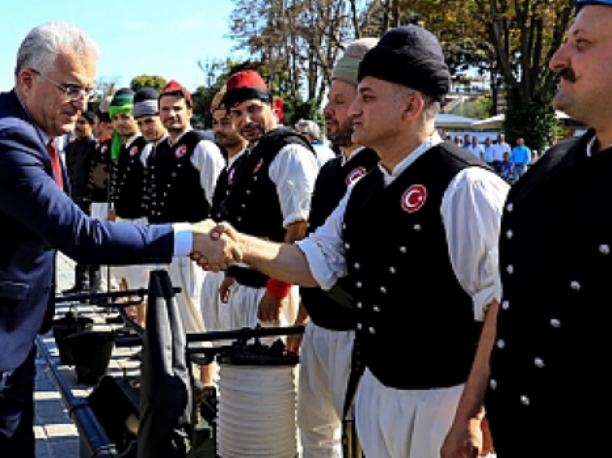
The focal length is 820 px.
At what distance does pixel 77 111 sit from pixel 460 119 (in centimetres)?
4656

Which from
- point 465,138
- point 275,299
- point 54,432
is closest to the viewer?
point 275,299

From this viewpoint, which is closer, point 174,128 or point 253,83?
point 253,83

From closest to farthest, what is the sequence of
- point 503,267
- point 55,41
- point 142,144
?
1. point 503,267
2. point 55,41
3. point 142,144

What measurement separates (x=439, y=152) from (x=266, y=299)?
1911mm

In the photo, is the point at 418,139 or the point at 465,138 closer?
the point at 418,139

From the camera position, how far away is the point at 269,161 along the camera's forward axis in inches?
195

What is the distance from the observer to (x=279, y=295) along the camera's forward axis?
4.43m

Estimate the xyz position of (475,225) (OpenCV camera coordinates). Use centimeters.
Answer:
(54, -1, 266)

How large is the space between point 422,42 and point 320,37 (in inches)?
1289

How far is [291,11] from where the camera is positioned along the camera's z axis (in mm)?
34102

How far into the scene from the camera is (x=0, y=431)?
2.97 metres

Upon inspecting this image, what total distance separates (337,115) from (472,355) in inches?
71.4

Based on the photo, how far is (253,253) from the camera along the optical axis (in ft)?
10.6

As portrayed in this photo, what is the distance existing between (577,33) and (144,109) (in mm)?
6207

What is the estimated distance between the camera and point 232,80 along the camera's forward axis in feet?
18.4

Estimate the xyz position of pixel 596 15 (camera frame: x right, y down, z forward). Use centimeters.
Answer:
(68, -50, 195)

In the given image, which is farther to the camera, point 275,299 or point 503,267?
point 275,299

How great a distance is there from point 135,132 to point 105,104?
253 centimetres

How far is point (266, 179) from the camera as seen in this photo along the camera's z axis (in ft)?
16.3

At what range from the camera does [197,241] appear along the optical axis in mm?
3072

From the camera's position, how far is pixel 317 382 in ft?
12.5

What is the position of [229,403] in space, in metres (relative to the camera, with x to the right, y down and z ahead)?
(-0.29, 0.68, 3.16)
